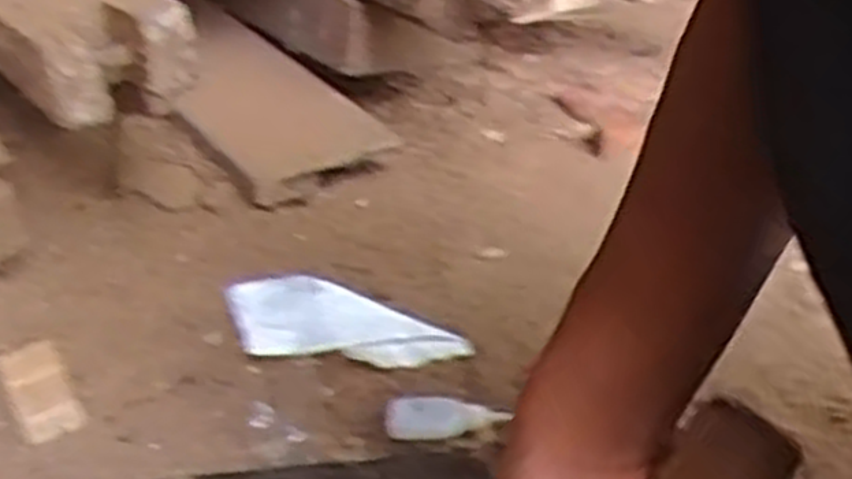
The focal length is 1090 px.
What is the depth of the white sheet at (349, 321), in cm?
84.1
